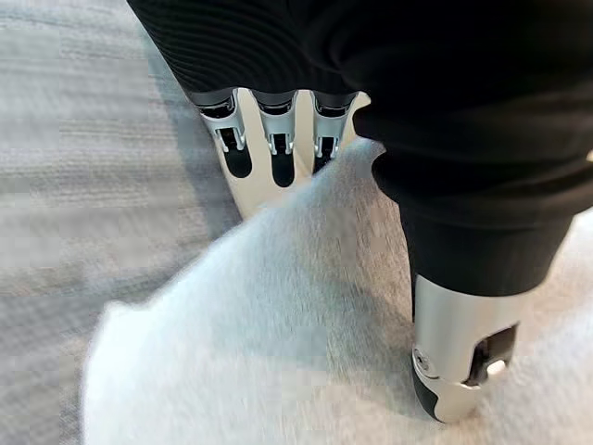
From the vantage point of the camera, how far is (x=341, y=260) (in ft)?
0.369

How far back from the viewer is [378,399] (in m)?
0.097

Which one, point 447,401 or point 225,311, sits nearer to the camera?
point 447,401

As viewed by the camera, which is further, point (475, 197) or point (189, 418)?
point (189, 418)

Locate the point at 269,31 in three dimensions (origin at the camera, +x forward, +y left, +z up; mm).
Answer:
(62, 7, 45)

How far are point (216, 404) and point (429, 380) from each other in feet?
0.313

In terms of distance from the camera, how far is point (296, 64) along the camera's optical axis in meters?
0.073

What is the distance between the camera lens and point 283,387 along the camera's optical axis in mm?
114

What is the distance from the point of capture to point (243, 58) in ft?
0.242

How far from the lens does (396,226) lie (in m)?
0.105

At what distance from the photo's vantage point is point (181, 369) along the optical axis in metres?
0.138

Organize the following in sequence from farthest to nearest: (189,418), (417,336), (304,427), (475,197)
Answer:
(189,418) → (304,427) → (417,336) → (475,197)

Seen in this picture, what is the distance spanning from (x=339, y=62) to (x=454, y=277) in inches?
1.86

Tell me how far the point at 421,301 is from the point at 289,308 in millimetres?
64

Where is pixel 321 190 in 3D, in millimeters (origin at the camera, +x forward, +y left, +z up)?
(120, -8, 20)

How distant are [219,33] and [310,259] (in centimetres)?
8.0

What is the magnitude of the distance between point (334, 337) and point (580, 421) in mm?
79

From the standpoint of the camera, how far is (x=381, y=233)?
107 mm

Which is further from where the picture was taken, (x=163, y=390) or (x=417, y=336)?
(x=163, y=390)

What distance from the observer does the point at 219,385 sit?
13.0 centimetres

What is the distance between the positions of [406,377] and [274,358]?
5.1cm

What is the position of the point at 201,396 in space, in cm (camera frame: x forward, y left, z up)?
(13.4, 4.7, -7.3)

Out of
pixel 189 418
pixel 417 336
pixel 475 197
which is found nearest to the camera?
pixel 475 197
